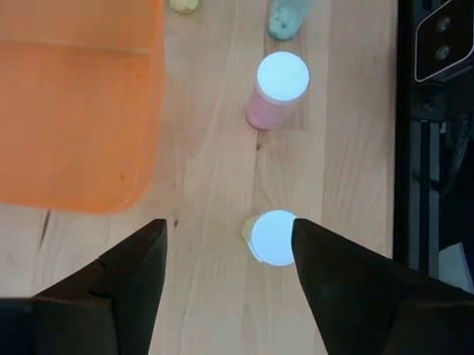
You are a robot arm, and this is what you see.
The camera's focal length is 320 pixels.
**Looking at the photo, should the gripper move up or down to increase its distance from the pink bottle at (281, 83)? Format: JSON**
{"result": "down"}

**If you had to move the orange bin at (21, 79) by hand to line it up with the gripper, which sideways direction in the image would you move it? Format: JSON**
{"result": "right"}

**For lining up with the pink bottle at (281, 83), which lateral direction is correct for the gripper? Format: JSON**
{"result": "right"}

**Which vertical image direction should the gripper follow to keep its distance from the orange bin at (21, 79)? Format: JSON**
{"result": "down"}

